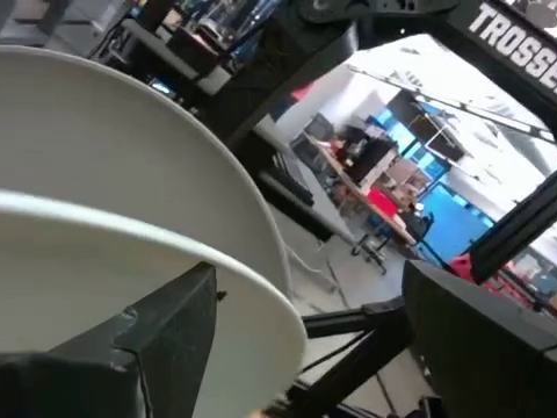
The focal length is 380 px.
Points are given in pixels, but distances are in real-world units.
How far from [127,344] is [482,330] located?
0.211 feet

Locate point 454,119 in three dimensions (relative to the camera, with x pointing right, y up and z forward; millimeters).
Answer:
(1993, 1019, 4255)

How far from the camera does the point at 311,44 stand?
29.4 centimetres

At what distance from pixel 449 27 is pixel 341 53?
83 millimetres

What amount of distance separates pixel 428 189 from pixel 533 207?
4175 millimetres

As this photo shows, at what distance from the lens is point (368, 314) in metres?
0.45

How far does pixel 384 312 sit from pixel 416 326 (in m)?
0.37

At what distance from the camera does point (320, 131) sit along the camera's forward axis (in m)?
4.72

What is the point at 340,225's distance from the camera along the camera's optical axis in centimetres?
107.3

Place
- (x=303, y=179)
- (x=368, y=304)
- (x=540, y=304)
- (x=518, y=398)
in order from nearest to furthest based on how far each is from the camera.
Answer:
(x=518, y=398), (x=368, y=304), (x=303, y=179), (x=540, y=304)

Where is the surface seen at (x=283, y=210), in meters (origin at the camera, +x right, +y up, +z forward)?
(0.014, -0.005, 0.998)

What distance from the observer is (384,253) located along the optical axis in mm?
4874

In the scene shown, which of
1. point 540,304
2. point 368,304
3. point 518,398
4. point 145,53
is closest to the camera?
point 518,398

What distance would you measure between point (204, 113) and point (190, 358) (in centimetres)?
27.8

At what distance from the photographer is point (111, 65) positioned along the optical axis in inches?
34.21

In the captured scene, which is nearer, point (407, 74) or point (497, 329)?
point (497, 329)

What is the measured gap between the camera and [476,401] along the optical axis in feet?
0.24

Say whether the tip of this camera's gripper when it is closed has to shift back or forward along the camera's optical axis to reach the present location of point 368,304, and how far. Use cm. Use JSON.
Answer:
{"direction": "forward", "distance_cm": 35.1}

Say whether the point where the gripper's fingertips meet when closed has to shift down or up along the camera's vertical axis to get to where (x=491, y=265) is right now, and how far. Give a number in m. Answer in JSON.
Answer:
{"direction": "down", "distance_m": 0.044}

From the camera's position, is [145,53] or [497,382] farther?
[145,53]

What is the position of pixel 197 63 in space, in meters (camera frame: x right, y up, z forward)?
(-0.182, 0.329, 0.850)

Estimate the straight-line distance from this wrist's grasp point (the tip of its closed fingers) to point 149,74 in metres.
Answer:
0.90

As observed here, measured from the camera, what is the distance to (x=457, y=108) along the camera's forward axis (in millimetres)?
4217

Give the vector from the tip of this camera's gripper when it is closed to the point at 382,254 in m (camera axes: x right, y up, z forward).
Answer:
(1.336, -0.575, 4.763)

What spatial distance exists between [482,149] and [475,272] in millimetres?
4299

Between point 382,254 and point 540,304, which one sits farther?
point 382,254

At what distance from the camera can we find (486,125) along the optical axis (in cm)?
413.2
